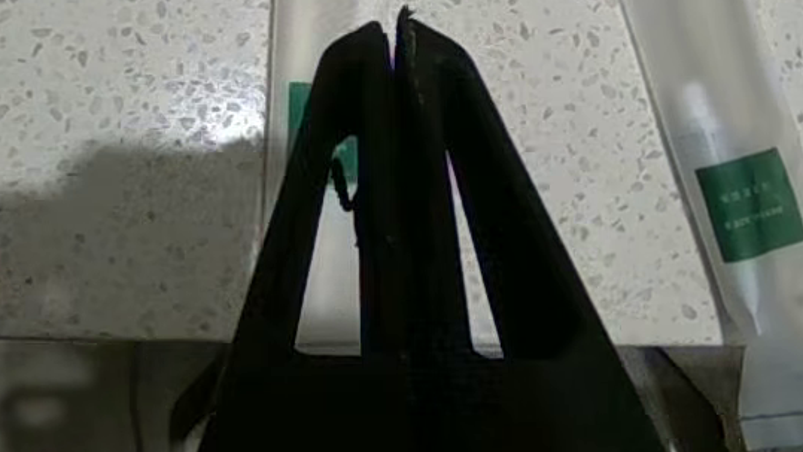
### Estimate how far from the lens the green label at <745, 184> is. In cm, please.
From where the picture was taken, the green label at <745, 184> is about 27.8 cm away.

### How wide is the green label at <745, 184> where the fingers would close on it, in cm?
The span of the green label at <745, 184> from edge to edge is 2.5 cm.

